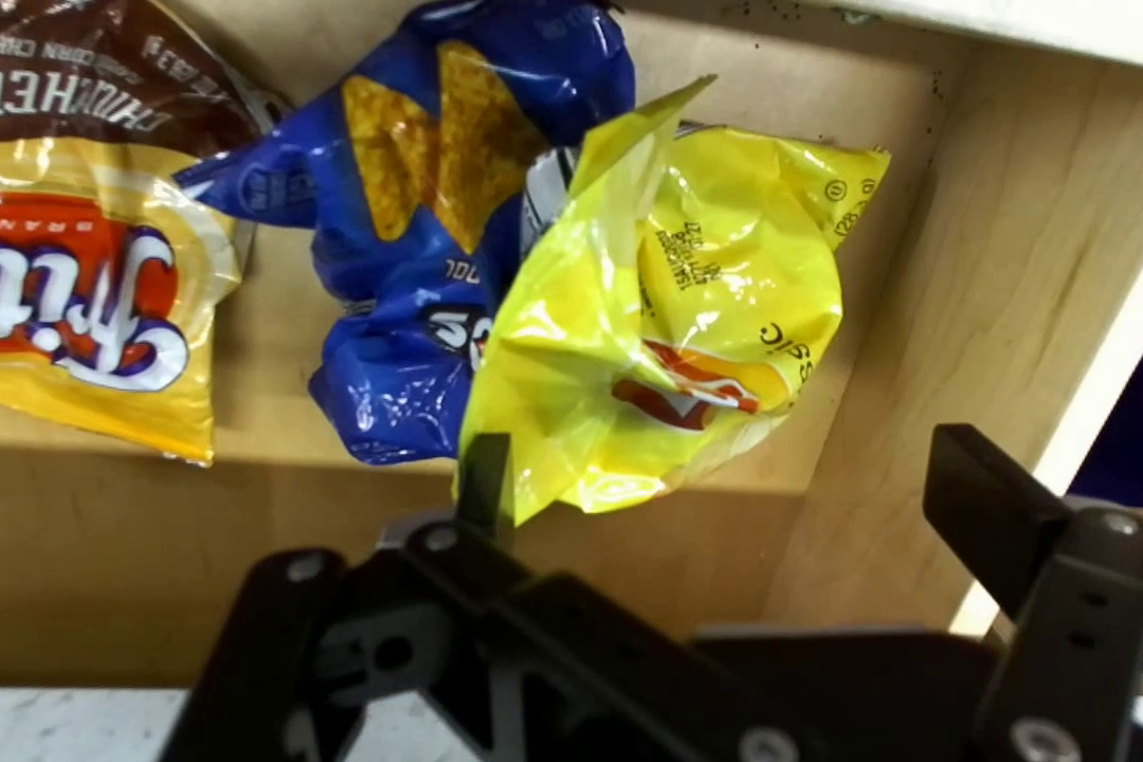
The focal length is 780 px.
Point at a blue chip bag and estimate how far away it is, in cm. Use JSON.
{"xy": [392, 165], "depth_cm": 17.8}
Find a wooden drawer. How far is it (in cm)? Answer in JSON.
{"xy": [76, 546], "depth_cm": 26.7}
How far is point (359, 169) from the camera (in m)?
0.176
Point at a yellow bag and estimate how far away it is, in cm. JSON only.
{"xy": [669, 315], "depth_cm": 17.4}
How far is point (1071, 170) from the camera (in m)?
0.185
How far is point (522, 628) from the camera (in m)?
0.090
